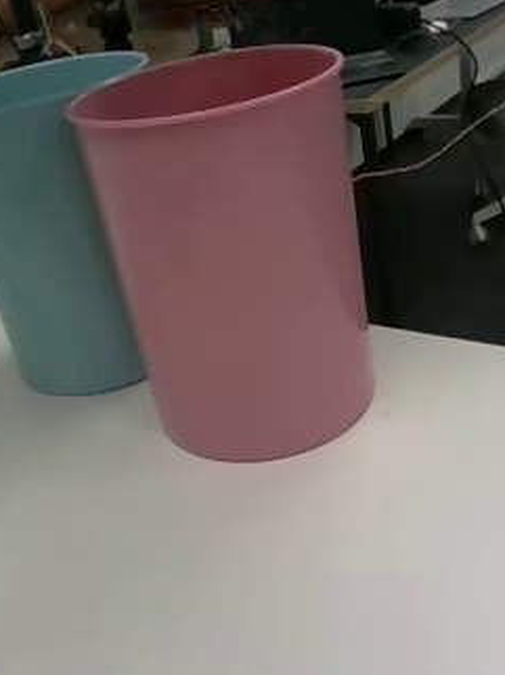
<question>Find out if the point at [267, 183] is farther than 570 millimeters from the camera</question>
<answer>No</answer>
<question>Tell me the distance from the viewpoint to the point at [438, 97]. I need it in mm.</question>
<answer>3734</answer>
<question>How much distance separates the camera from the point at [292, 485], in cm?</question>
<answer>47.5</answer>
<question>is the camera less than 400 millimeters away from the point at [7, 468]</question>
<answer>No</answer>
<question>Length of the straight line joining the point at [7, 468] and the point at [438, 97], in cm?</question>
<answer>356.1</answer>
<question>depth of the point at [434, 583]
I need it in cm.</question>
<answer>39.5</answer>
